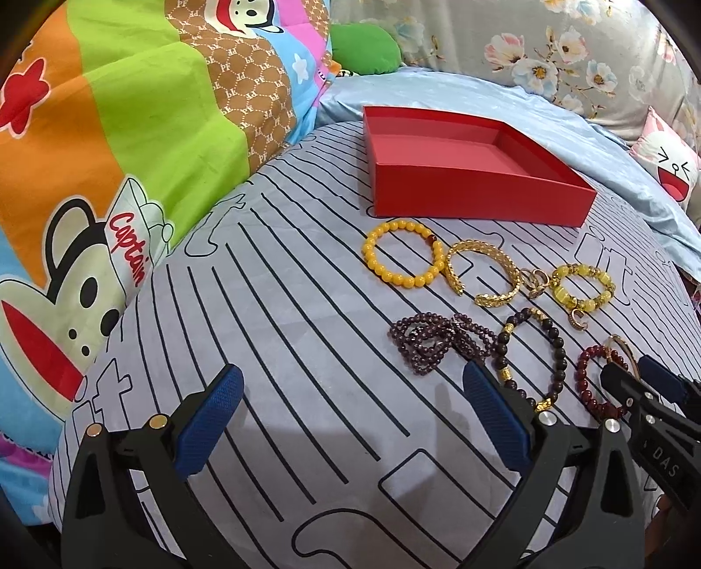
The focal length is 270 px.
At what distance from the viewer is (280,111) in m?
0.33

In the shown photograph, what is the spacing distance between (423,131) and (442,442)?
16.43 inches

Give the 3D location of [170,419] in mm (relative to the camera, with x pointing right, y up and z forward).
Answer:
(-58, -44, 65)

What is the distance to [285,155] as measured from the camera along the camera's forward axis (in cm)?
32.9

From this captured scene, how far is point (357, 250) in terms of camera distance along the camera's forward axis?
0.20 metres

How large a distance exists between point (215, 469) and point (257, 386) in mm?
54

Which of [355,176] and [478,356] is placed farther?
[355,176]

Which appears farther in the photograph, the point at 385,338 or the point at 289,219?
the point at 289,219

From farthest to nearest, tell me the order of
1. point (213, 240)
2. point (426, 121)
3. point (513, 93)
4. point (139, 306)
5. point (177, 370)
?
point (513, 93), point (426, 121), point (213, 240), point (139, 306), point (177, 370)

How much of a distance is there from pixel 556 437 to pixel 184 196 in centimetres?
32.1

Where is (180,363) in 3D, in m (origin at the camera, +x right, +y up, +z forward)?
(-0.105, -0.049, 0.138)

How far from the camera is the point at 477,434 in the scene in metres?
0.11

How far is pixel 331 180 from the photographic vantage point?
0.27 m

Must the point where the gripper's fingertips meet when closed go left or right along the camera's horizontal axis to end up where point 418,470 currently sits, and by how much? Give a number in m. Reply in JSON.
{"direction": "right", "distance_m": 0.032}

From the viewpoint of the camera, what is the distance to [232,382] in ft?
0.35

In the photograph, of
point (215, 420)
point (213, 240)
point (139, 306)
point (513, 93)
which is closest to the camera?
point (215, 420)

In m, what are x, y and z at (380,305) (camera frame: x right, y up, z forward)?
(0.019, -0.013, 0.166)

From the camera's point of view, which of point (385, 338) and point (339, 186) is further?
point (339, 186)

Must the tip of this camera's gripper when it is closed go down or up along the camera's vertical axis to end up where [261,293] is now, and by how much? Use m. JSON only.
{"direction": "up", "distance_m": 0.029}

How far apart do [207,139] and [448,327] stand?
303mm

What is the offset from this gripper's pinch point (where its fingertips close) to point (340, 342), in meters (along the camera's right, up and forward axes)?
(-0.005, 0.002, 0.020)

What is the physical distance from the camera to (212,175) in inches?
9.72

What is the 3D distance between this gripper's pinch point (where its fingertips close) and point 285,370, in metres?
0.04

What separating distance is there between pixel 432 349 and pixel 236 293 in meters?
0.13

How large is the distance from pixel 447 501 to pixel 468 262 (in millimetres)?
160

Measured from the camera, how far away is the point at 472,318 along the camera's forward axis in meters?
0.16

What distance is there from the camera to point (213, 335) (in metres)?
0.15
